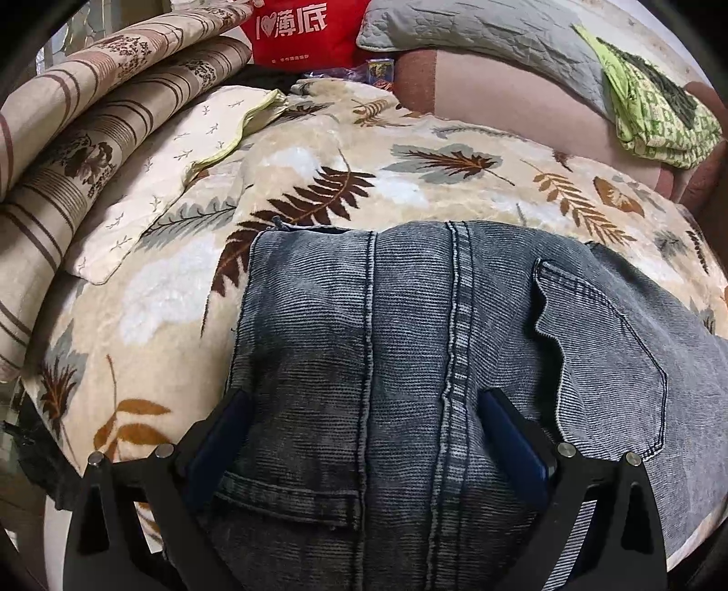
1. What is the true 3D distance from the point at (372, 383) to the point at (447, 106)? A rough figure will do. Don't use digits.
sixty-one centimetres
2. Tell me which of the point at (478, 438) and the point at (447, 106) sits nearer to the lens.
the point at (478, 438)
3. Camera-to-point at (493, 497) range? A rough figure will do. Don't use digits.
seven centimetres
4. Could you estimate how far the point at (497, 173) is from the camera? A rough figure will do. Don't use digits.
twenty-seven centimetres
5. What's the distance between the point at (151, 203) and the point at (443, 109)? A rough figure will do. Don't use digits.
fifty-six centimetres
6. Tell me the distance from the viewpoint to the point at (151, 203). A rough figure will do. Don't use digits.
twenty-two centimetres
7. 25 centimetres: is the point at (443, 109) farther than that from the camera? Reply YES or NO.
YES
